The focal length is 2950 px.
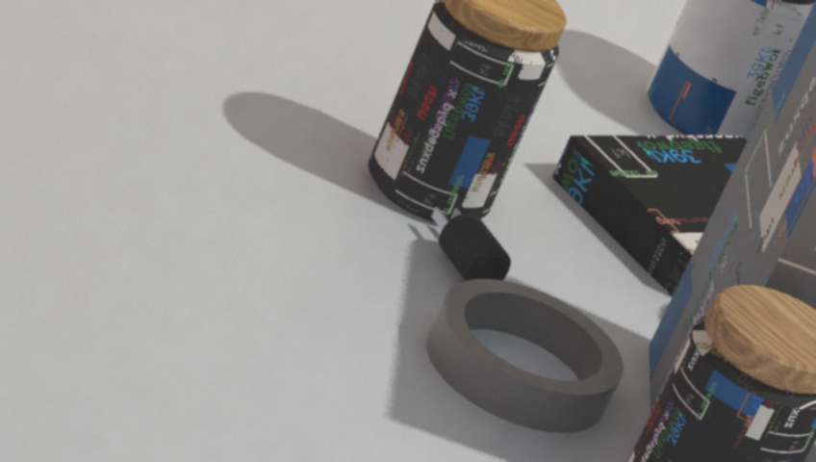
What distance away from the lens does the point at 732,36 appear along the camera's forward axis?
1.805 meters

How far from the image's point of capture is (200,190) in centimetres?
155.4

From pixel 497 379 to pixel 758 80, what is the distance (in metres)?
0.432

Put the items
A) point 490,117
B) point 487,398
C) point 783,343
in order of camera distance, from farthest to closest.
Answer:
point 490,117 → point 487,398 → point 783,343

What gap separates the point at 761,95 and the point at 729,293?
0.501 metres

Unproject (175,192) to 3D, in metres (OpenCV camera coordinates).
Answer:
(-0.121, -0.020, 1.542)

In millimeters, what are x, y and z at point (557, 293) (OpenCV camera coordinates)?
(81, 34, 1602)

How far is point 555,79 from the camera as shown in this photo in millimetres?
1845

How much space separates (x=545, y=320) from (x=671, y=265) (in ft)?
0.445

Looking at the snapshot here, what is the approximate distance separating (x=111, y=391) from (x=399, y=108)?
314 millimetres

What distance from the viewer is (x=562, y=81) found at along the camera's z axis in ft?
6.056

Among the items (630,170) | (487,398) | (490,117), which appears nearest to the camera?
(487,398)

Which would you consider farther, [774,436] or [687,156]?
[687,156]

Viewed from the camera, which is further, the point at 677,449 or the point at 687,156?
the point at 687,156

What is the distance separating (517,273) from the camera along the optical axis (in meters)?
1.604

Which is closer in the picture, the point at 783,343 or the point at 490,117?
the point at 783,343

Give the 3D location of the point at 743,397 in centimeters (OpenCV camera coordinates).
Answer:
(15.0, 7.4, 131.5)

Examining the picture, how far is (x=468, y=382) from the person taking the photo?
57.78 inches

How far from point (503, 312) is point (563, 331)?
33 mm

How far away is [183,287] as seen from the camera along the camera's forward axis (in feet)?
4.798

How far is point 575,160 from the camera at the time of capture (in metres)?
1.705

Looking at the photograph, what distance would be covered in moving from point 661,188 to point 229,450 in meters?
0.426

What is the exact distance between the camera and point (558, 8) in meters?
1.599
